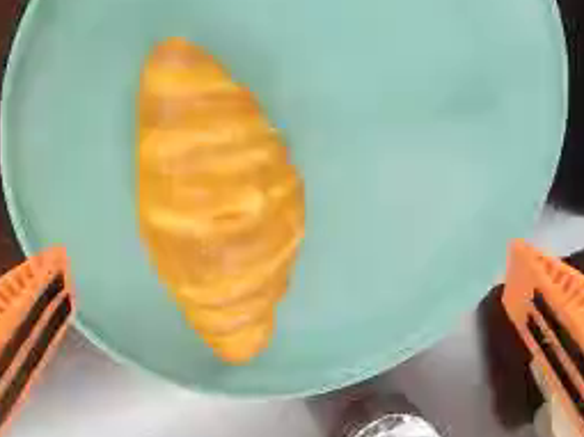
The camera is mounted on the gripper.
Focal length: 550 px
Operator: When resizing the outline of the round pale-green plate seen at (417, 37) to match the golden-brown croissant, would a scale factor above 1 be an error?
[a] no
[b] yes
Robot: [b] yes
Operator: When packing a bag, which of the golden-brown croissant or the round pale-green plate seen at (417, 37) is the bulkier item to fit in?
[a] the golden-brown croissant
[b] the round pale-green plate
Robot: [b] the round pale-green plate
